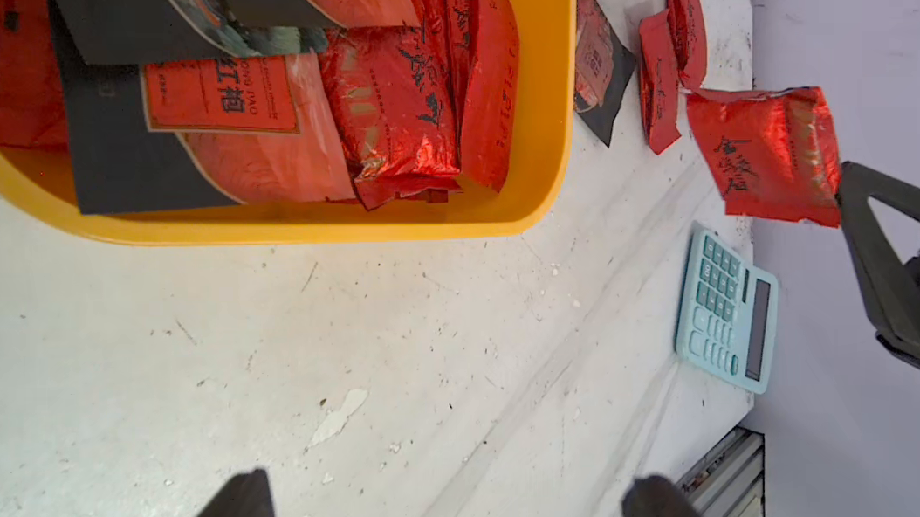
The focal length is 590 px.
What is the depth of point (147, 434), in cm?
21.1
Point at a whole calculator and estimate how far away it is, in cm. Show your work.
Location: (725, 306)
Edges: (718, 378), (736, 252)
Span in the image = sqrt((736 - 718)^2 + (378 - 252)^2) = 127 px
Physical span ≈ 12.0 cm
Depth = focal length * physical span / span in the image = 590 * 12.0 / 127 = 55.7 cm
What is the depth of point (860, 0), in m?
0.654
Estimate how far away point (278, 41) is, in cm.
19.7
